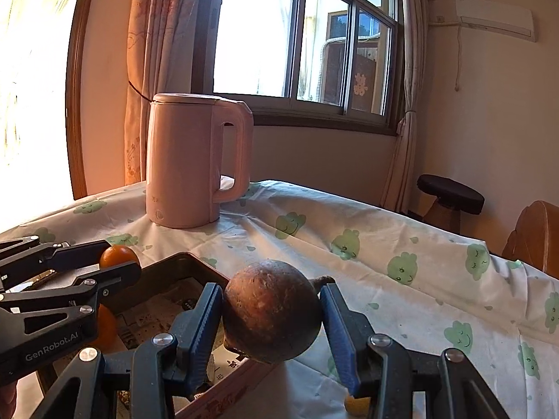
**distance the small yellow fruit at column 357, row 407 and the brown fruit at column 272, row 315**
5.3 inches

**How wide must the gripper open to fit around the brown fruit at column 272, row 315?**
1.7 inches

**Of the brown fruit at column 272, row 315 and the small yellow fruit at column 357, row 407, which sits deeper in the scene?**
the small yellow fruit

